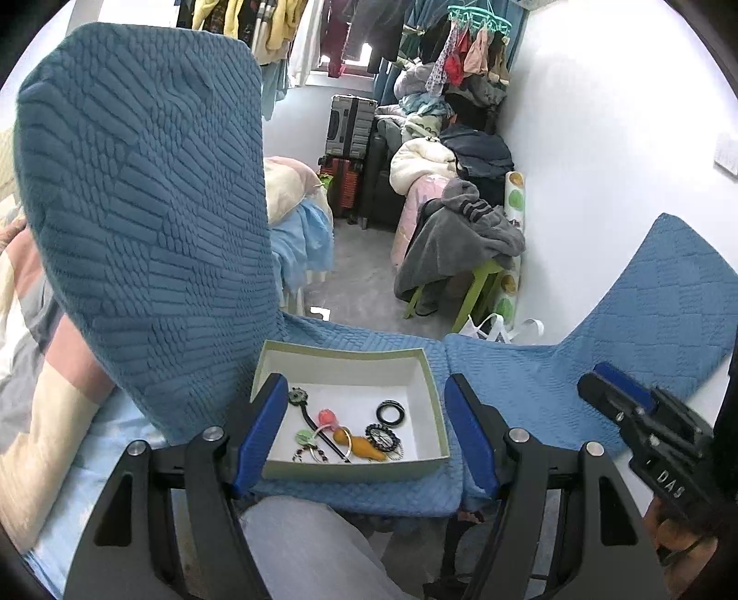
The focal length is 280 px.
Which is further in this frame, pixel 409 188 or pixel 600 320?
pixel 409 188

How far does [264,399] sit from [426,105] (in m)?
1.674

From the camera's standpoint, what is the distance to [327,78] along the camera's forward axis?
154.1 cm

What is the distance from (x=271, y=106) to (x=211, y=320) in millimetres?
1646

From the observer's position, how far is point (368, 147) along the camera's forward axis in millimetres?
1484

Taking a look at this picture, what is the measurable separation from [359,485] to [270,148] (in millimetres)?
2071

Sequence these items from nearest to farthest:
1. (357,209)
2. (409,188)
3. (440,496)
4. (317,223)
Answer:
(440,496), (317,223), (409,188), (357,209)

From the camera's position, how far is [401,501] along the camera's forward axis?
324mm

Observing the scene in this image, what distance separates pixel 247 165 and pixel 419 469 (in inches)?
17.38

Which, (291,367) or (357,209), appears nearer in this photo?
(291,367)

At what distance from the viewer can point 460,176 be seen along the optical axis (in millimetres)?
1118

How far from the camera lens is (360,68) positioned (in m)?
1.492

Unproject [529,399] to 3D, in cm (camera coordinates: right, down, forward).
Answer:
(35.1, 20.1, 50.6)

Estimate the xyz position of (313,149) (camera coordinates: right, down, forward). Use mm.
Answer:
(-349, -1071, 1735)

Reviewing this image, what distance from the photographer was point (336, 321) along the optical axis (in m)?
1.141

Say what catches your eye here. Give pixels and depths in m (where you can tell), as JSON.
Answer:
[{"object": "orange charm", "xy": [362, 446], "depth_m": 0.370}, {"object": "green stool", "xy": [480, 286], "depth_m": 0.926}, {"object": "black ring", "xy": [391, 412]}, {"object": "pale green box", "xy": [429, 383], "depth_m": 0.401}, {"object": "black hairpin", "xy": [308, 417], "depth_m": 0.404}, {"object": "blue quilted seat", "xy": [531, 369], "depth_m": 0.571}]

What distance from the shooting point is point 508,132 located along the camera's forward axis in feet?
3.731

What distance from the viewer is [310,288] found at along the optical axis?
1259 mm
